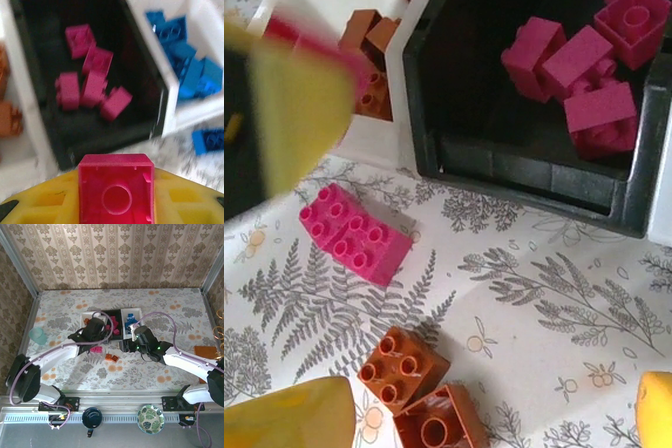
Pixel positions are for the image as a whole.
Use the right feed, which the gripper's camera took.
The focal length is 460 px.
the loose magenta lego at (354, 234) est. width (centimeters):
3.3
the loose magenta lego at (354, 234) z-depth (centimeters):
26.1
